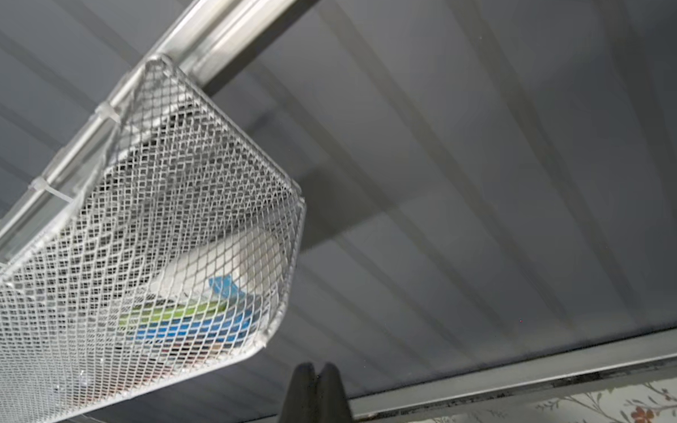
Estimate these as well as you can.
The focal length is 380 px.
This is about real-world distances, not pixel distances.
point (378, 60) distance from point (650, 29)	14.0cm
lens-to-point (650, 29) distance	19.9cm
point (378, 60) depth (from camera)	21.8cm
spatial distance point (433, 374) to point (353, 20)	44.9cm
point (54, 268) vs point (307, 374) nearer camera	point (307, 374)
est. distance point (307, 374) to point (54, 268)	12.5cm
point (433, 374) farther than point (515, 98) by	29.2cm
